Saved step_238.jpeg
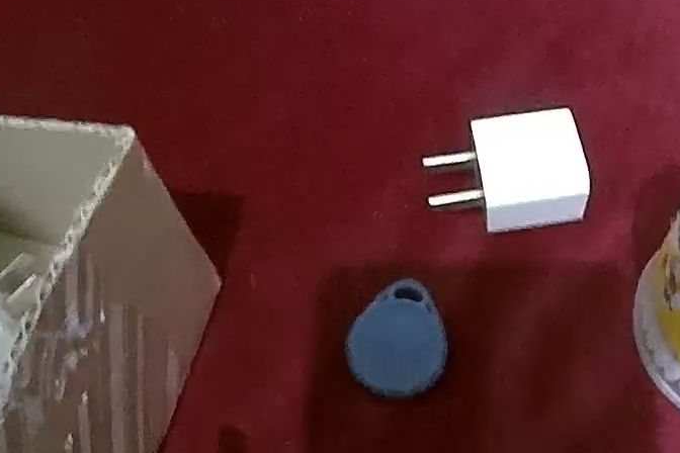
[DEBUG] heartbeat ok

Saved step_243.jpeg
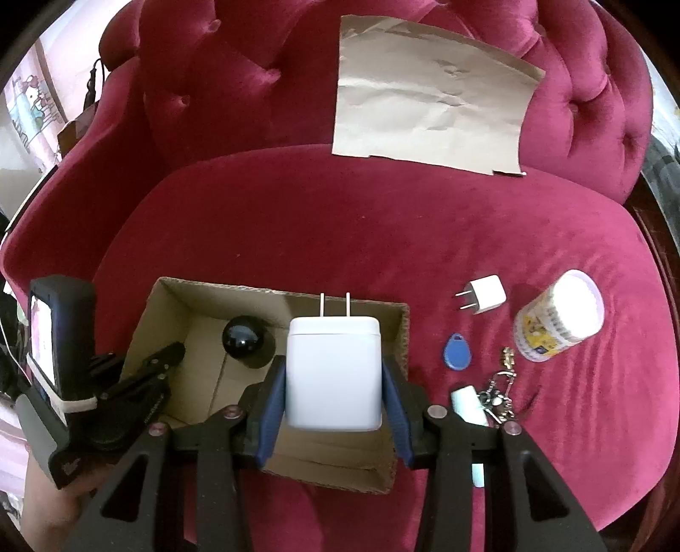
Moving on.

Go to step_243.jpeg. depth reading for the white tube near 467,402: 173 mm
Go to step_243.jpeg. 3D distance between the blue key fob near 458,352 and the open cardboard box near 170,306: 264 mm
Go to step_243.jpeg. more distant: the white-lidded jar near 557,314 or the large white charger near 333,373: the white-lidded jar
